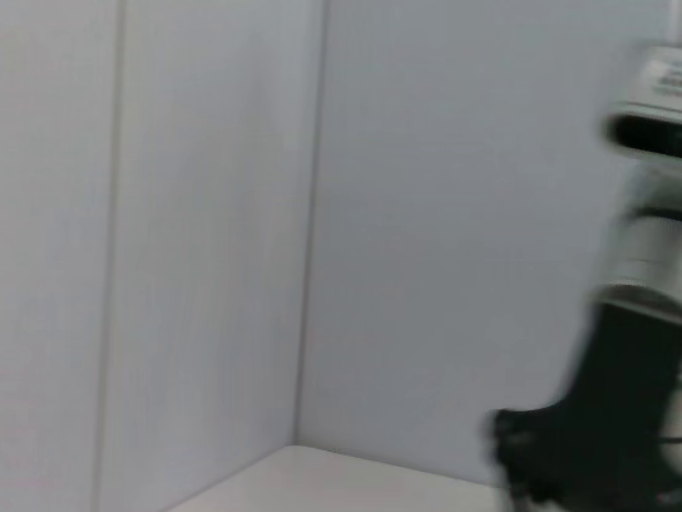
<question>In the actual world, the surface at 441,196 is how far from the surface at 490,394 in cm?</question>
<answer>23.2 centimetres.</answer>
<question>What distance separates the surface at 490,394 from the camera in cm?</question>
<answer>87.0 centimetres.</answer>
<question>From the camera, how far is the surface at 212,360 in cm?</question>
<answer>74.7 centimetres.</answer>
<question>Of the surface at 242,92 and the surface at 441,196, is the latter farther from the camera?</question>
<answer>Yes.</answer>
